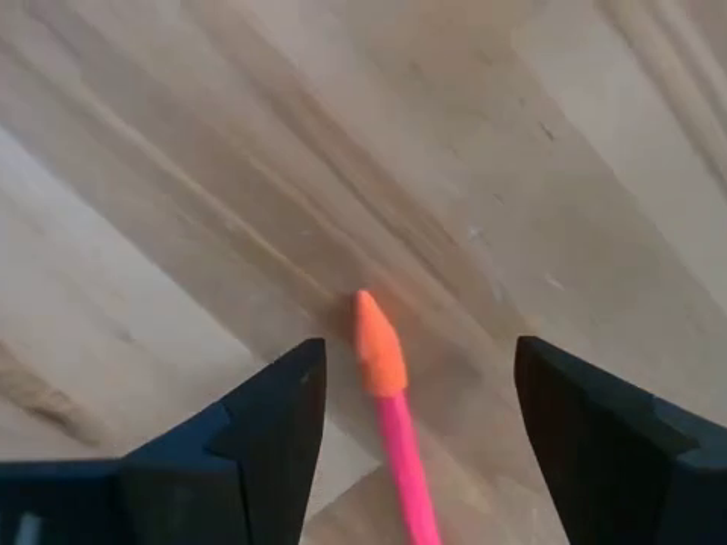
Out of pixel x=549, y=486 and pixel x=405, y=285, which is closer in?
pixel x=549, y=486
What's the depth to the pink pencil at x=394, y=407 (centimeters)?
12.0
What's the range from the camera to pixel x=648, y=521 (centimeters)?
6.0
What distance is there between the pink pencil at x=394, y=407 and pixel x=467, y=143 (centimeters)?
6.4
